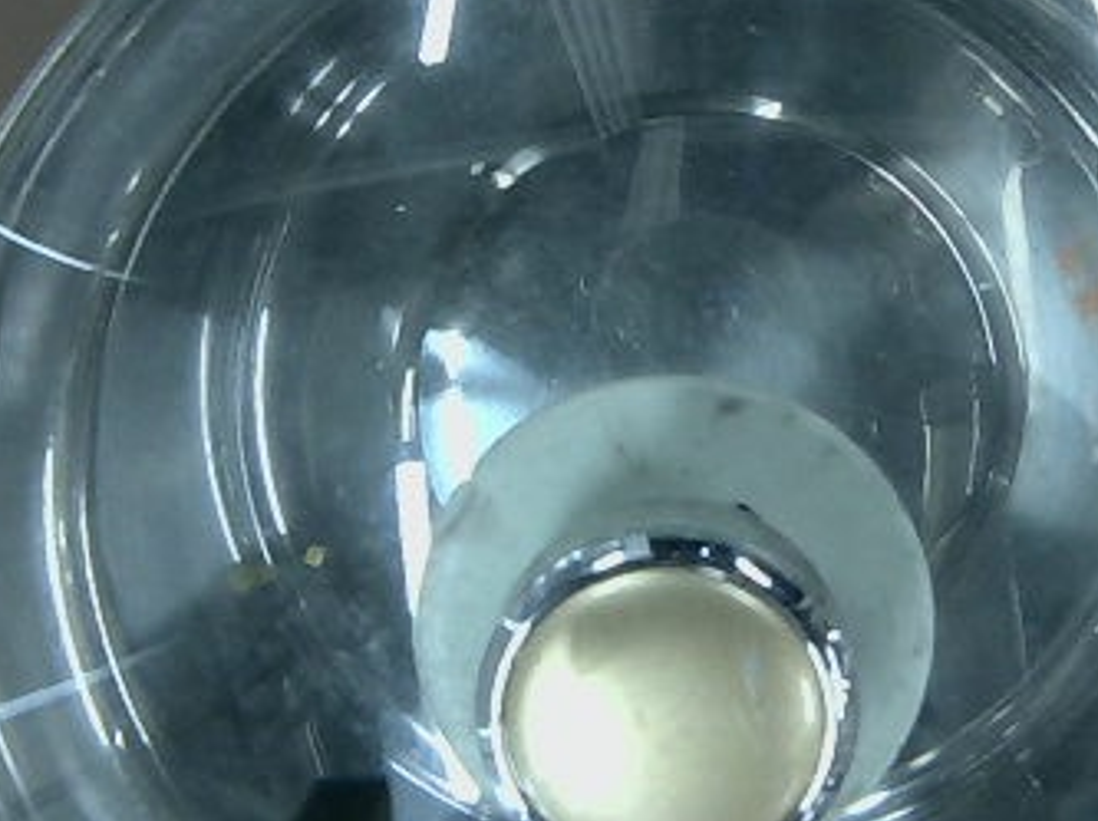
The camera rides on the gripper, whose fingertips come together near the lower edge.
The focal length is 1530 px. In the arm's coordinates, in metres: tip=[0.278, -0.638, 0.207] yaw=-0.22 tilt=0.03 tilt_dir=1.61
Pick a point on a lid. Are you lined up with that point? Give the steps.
Lid: pixel (674, 436)
Spot straight below the gripper: (839, 735)
Error right in the picture ≈ -0.020 m
Error up in the picture ≈ 0.031 m
Picture right, in the arm's axes = (cos(yaw), sin(yaw)) = (cos(-0.22), sin(-0.22)) = (0.976, -0.218)
Picture up, in the arm's axes = (-sin(yaw), cos(yaw)) = (0.218, 0.976)
Move = error right × picture right + error up × picture up = -0.020 × (0.976, -0.218) + 0.031 × (0.218, 0.976) = (-0.013, 0.035) m
New position = tip + move = (0.278, -0.638) + (-0.013, 0.035) = (0.265, -0.603) m
Distance to move = √((-0.013)² + 0.035²) = 0.037 m
Lined up (within 0.02 m)? 0.037 ≥ 0.02, so no
